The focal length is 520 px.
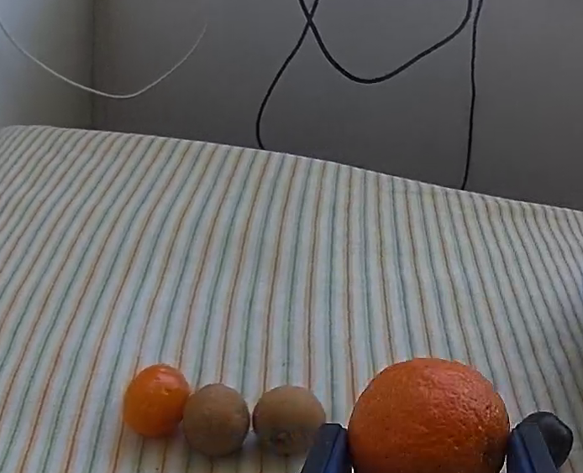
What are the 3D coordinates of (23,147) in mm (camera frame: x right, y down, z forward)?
(-196, -68, 332)

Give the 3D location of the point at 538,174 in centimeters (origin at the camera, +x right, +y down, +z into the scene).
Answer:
(27.4, -7.6, 53.3)

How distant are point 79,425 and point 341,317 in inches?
5.00

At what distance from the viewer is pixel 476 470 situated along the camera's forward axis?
89 mm

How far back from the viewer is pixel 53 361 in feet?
0.657

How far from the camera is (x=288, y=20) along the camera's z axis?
0.469m

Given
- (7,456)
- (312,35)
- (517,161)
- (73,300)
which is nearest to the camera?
(7,456)

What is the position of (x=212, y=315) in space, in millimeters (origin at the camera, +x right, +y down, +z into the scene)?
(-37, 35, 232)

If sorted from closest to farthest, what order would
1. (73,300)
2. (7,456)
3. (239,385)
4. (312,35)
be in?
(7,456)
(239,385)
(73,300)
(312,35)

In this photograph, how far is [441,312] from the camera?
0.247m

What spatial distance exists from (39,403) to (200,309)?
8.6cm

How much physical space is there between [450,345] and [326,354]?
61 mm

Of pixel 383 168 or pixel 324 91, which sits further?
pixel 383 168

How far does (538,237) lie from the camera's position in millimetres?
311

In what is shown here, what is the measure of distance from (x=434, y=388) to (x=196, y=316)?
152 millimetres

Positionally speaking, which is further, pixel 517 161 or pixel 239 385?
pixel 517 161

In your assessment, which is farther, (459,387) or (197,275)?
(197,275)

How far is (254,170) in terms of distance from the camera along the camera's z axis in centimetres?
33.0

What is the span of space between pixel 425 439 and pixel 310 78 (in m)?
0.456

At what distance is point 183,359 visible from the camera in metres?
0.211

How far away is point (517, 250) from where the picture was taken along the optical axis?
297 millimetres

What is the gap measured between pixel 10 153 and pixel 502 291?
1.103ft

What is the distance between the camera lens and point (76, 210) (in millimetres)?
283
